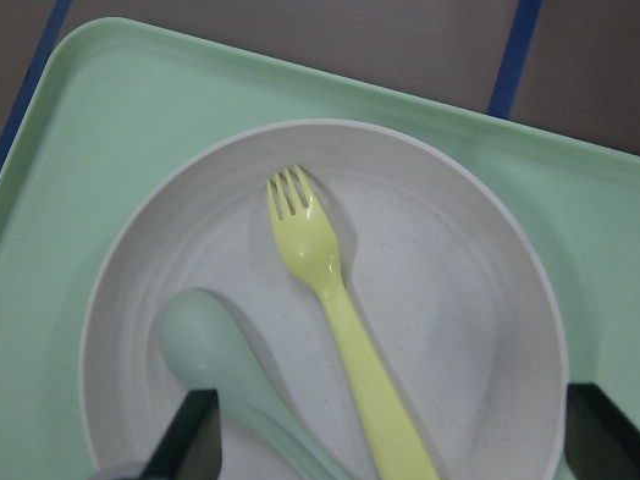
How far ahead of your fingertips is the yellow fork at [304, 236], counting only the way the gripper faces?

8.6 cm.

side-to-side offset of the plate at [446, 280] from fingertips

Right 3.0 cm.

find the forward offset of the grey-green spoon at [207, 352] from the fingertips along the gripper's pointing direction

7.5 cm.

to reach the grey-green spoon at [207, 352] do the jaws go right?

No.

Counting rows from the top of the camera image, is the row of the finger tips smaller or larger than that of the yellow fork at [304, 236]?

Larger.

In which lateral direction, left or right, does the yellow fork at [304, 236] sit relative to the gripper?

Left.

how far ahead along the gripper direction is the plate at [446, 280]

8.2 cm.

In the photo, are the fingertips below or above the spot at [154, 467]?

Above.

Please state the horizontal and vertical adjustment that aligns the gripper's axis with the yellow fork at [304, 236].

Left 3.1 cm, up 3.2 cm.

